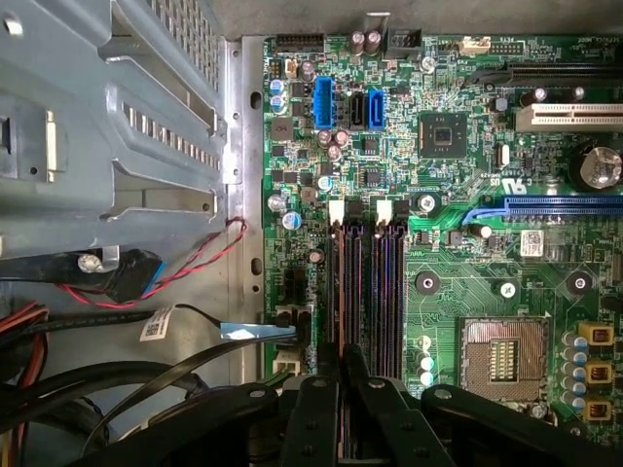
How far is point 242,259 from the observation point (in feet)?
0.655

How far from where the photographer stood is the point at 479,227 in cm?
17.9

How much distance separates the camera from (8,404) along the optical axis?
139 mm

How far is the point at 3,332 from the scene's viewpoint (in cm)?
17.6

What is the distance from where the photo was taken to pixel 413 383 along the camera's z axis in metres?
0.191

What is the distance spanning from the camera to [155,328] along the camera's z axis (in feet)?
0.601

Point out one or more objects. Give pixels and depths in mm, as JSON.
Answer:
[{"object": "bare socket", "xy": [505, 354], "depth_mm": 190}]

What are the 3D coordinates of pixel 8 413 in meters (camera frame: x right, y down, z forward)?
(-0.110, 0.063, 0.138)

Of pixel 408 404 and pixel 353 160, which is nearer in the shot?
pixel 408 404

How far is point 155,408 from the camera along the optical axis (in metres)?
0.203

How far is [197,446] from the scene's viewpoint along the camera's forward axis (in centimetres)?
8.5

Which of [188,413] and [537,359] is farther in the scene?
[537,359]

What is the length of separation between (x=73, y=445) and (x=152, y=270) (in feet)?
0.399

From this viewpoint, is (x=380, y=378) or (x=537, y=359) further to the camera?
(x=537, y=359)

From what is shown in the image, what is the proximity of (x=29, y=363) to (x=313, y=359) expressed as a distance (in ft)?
0.437

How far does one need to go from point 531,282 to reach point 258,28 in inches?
7.17

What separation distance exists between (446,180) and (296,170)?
0.239ft

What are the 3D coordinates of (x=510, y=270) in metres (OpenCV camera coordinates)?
(0.098, 0.016, 0.189)
